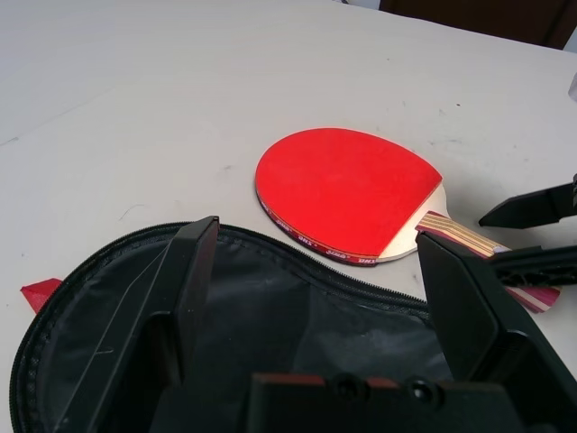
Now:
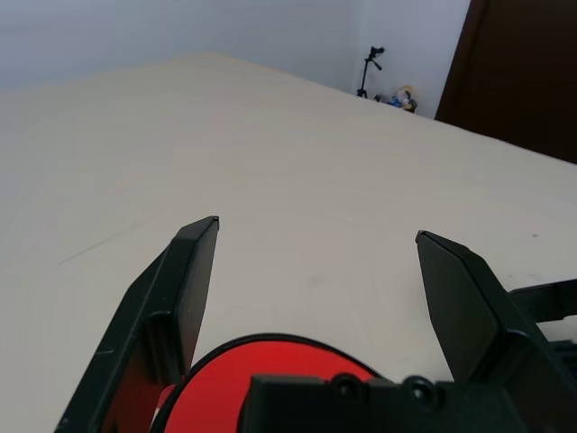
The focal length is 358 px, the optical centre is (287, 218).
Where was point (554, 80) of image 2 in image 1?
out of view
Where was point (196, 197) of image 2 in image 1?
[79, 111]
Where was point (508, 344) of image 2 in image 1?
on the gripper
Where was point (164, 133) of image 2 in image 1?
[38, 47]
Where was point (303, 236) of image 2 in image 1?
[206, 138]
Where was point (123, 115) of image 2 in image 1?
out of view
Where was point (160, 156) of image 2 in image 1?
[32, 73]
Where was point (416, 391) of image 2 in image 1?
on the gripper
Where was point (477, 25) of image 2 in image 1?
out of view
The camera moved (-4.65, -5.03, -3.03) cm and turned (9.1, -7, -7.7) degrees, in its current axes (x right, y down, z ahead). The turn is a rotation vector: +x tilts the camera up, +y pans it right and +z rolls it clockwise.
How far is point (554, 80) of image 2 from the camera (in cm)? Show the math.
Same point in image 1: out of view, so can't triangulate
Depth ≈ 116.8 cm
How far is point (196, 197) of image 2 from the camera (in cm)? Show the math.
Same point in image 1: (79, 111)
Lens distortion: small
Without the rotation = (79, 111) rotated by (-9.1, 7, 7.7) degrees = (151, 153)
Disparity in x = 151 - 196 = -45 px
Pixels from centre = 151 - 287 = -136 px
Depth = (focal length × move right - pixels from centre × move ahead) / disparity = (358 × (-4.65) - (-136) × (-3.03)) / (-45) = (-1664.7 - 412.08) / (-45) = -2076.78 / (-45) = 46.2 cm
